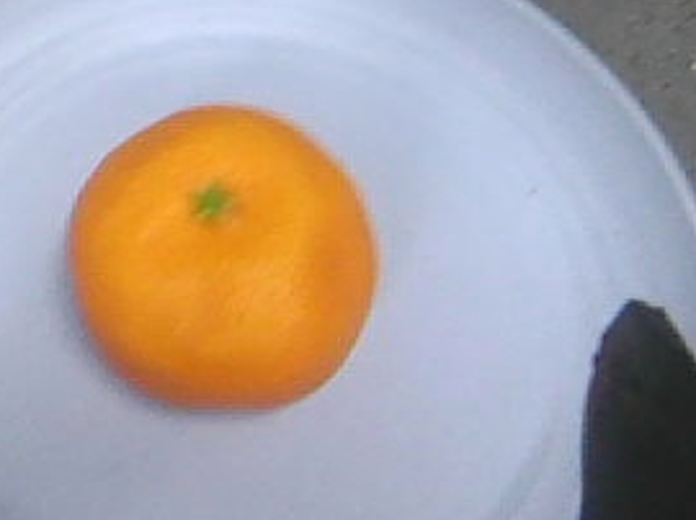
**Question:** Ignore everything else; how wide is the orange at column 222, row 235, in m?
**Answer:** Maybe 0.069 m.

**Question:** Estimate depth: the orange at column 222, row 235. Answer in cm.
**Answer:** The camera is 27.3 cm from the orange at column 222, row 235.

